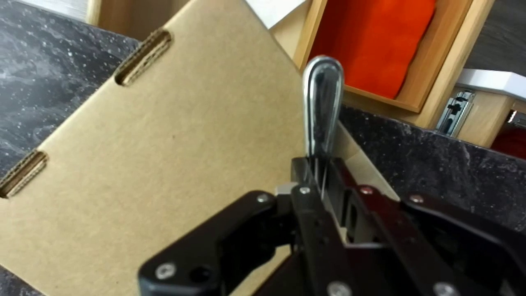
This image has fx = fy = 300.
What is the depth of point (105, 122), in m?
0.16
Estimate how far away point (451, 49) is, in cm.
33.5
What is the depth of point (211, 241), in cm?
9.6
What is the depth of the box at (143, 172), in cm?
17.9
